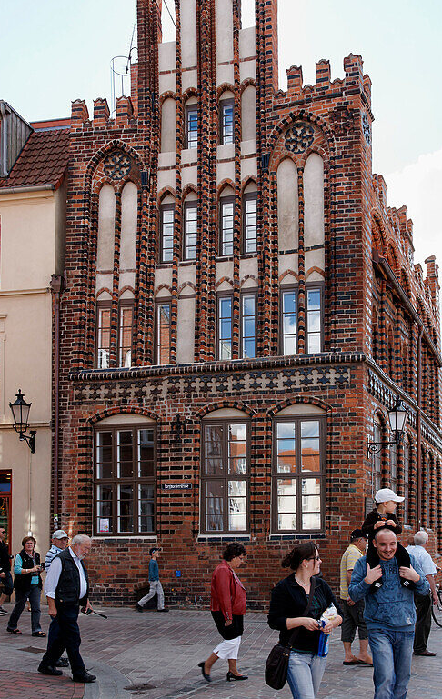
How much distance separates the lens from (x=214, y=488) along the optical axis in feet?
57.9

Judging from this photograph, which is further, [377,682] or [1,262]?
[1,262]

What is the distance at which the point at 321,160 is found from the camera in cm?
1818

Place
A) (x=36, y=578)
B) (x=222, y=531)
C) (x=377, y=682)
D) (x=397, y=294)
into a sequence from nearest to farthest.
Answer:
(x=377, y=682) → (x=36, y=578) → (x=222, y=531) → (x=397, y=294)

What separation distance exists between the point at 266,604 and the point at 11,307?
28.6 ft

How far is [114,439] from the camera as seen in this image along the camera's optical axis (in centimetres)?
1858

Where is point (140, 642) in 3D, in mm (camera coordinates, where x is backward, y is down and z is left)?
(-13009, 4450, 1222)

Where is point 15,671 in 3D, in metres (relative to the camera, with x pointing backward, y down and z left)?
(-10.19, 3.83, 2.45)

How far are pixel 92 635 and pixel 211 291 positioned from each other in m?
7.71

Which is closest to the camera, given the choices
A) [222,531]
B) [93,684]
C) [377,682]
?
[377,682]

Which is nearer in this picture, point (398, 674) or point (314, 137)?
point (398, 674)

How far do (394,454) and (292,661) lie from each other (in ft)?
49.8

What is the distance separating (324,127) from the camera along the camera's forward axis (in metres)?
18.1

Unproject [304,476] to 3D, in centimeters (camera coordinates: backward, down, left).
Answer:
(-1699, 253, -165)

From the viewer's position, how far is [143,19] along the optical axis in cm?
1998

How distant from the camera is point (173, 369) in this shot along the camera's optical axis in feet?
59.3

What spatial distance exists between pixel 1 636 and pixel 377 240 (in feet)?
38.7

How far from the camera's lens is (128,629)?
1443 cm

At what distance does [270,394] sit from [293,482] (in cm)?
180

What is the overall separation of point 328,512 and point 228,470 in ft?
7.46

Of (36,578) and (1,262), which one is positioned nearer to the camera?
(36,578)

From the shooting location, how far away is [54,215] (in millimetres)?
19657

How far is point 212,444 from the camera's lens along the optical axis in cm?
1779
